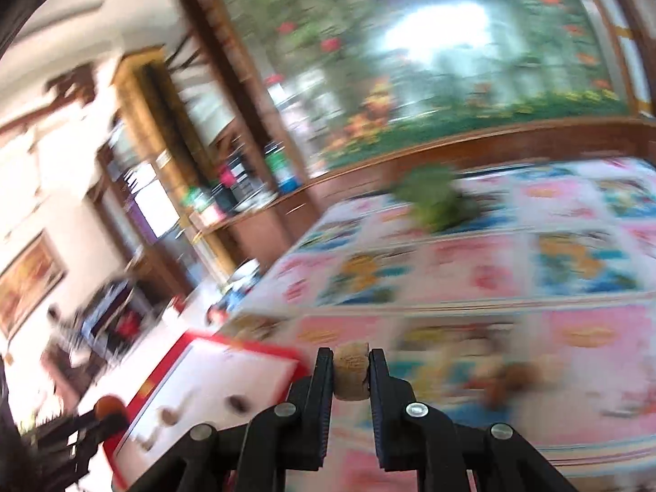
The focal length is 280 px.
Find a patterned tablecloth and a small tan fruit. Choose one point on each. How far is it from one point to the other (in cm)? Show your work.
Patterned tablecloth: at (580, 349), depth: about 16.6 cm
Small tan fruit: at (351, 372), depth: about 10.3 cm
Gap in the image plane: about 18.8 cm
Depth gap = 16.6 - 10.3 = 6.3 cm
Total distance = sqrt(gap in the image plane^2 + depth gap^2) = sqrt(18.8^2 + 6.3^2) = 19.8 cm
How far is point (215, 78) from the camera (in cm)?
114.7
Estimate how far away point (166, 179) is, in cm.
175.1
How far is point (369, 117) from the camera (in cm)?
115.9
